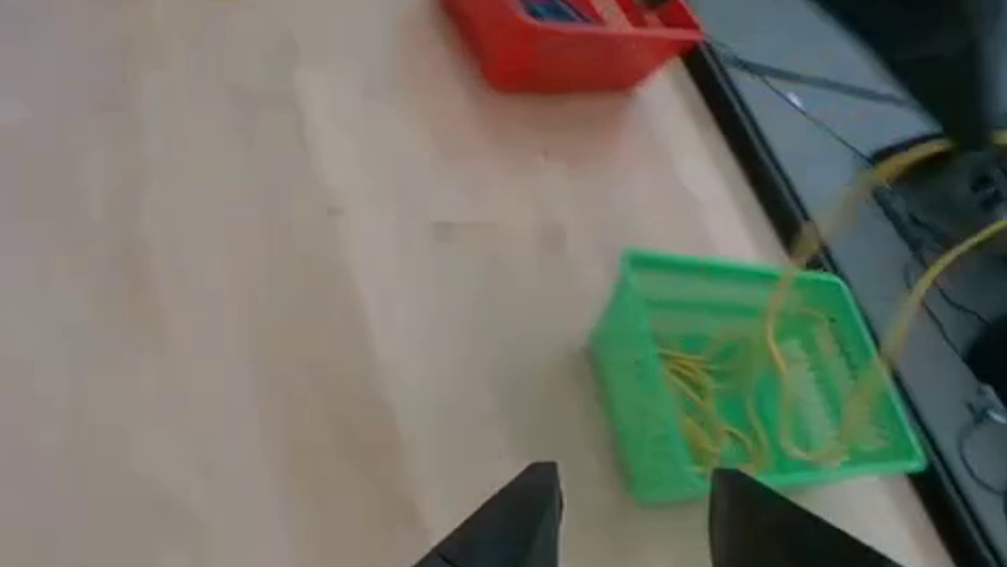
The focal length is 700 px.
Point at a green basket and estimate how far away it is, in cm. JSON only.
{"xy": [687, 300], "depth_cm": 34.8}
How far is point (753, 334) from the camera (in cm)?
39.3
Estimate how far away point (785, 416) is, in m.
0.388
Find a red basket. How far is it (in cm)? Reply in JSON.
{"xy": [539, 56], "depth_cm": 39.2}
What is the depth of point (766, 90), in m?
2.621
